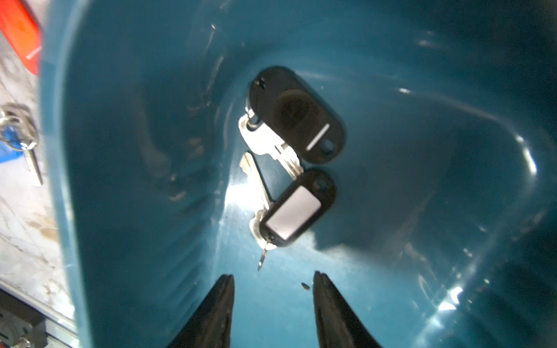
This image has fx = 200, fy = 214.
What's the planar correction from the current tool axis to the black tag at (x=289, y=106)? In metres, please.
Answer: You'd move 0.006 m right and 0.074 m up.
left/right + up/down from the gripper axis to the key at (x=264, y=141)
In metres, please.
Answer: It's 0.006 m left and 0.058 m up in the gripper's frame.
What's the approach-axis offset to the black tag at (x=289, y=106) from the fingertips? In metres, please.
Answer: Roughly 0.025 m.
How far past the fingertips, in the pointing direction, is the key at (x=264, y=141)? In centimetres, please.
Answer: 2.9 cm more.
